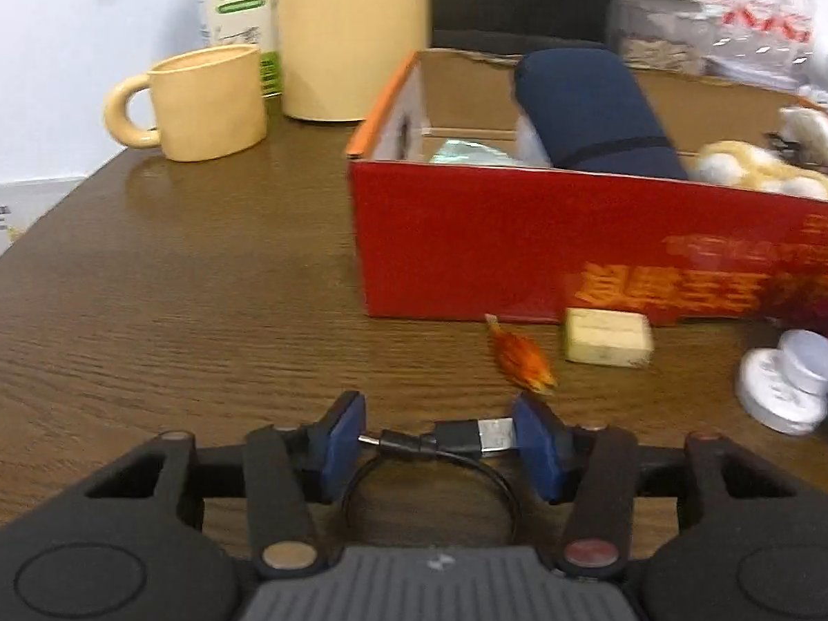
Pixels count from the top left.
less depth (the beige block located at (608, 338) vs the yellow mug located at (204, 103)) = beige block
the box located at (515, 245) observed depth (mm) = 185
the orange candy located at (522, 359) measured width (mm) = 16
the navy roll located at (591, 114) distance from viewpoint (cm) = 22.5
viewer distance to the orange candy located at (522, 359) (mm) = 179
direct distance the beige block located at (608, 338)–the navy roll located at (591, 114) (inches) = 4.2
